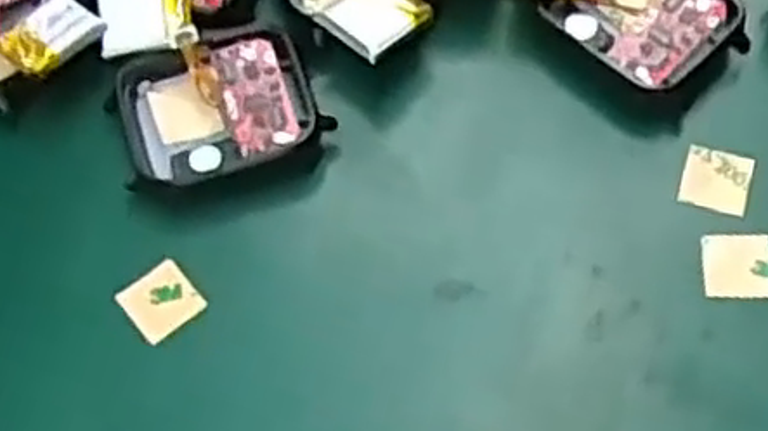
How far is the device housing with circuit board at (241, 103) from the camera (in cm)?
26.9
